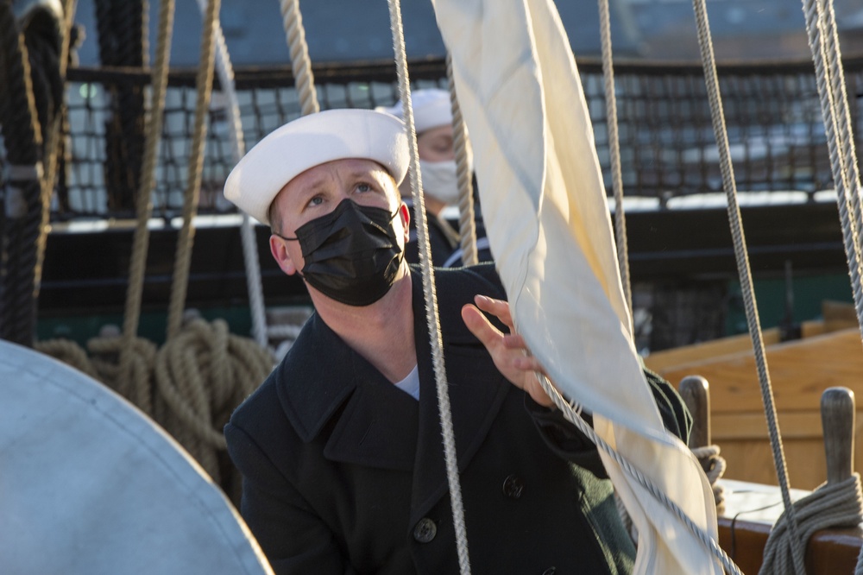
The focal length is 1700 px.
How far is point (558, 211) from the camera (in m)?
1.943
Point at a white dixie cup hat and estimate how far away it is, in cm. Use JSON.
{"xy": [314, 152], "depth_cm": 231.9}
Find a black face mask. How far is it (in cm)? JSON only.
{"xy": [350, 253], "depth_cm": 226.4}
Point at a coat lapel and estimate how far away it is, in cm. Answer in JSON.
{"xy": [347, 402], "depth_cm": 230.7}
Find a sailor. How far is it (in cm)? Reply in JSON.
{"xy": [435, 178], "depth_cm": 366.1}
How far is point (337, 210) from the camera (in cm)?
229.6
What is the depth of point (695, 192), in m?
4.673
